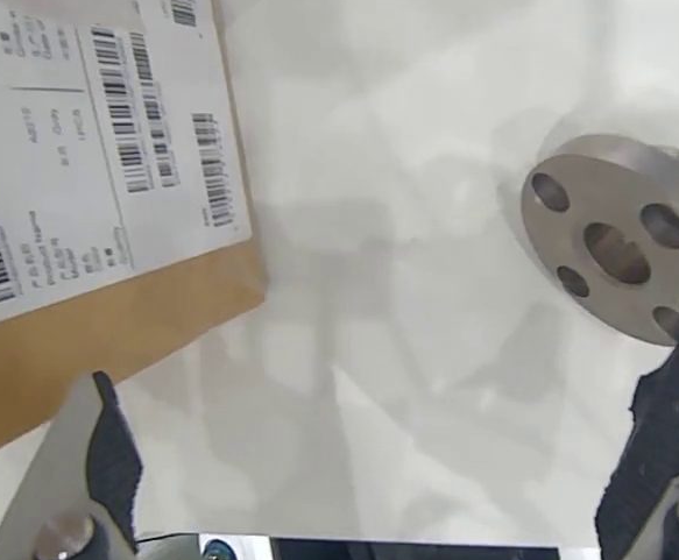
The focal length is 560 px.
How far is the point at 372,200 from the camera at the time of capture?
17.6cm

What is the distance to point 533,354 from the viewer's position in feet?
0.542

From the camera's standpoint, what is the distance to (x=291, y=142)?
18.3cm

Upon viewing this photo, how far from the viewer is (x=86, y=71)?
0.438 feet

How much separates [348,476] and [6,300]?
0.138 metres

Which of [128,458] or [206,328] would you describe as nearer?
[128,458]

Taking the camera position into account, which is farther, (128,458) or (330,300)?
(330,300)

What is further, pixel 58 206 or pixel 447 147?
pixel 447 147

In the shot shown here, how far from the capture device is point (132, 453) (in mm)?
104

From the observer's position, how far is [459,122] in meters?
0.158

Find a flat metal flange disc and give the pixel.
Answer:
[631,248]

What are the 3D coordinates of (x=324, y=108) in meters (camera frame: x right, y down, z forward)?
(-0.006, -0.052, 0.175)

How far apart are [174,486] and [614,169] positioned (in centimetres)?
22.8

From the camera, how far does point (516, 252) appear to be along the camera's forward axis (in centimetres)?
16.0

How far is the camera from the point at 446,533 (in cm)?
19.8

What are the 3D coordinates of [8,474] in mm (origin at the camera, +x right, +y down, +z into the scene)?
(-188, 108, 310)

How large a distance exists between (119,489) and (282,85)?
0.129 m

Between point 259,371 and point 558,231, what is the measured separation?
0.124 m
